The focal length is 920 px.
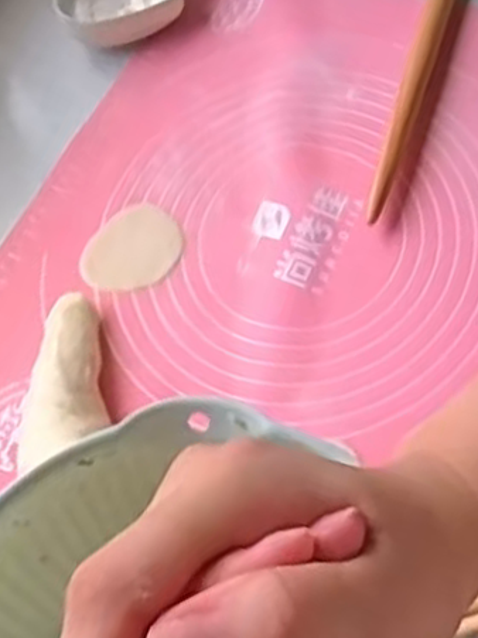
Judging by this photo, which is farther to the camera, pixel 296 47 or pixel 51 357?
pixel 296 47

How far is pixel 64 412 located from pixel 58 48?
471 millimetres

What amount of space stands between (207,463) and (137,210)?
44.6cm

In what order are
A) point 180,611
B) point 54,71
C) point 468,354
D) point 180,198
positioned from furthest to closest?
1. point 54,71
2. point 180,198
3. point 468,354
4. point 180,611

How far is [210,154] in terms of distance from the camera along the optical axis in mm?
703

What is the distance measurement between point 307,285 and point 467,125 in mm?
178

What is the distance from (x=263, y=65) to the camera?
724 mm

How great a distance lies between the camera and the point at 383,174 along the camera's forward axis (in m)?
0.652

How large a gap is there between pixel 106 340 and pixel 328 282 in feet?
0.502

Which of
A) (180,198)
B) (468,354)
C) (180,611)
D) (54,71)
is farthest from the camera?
(54,71)

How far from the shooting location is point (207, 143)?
70.8cm

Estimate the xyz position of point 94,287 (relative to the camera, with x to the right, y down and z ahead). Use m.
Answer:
(-0.099, -0.024, 0.663)

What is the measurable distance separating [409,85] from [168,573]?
53.7 cm

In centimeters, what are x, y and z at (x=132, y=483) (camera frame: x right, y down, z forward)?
(-5.4, 8.3, 52.0)

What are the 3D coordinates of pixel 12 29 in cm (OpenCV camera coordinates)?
(-22.4, -28.6, 91.2)

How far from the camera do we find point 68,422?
0.576 metres

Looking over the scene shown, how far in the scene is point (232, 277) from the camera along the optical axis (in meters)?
0.647

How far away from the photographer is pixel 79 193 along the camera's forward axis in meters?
0.706

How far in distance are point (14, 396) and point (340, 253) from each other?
0.231 metres

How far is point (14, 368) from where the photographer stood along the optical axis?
2.145 feet

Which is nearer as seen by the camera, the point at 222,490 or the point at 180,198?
the point at 222,490

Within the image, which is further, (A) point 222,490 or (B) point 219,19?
(B) point 219,19

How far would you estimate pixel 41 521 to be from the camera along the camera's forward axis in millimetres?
505
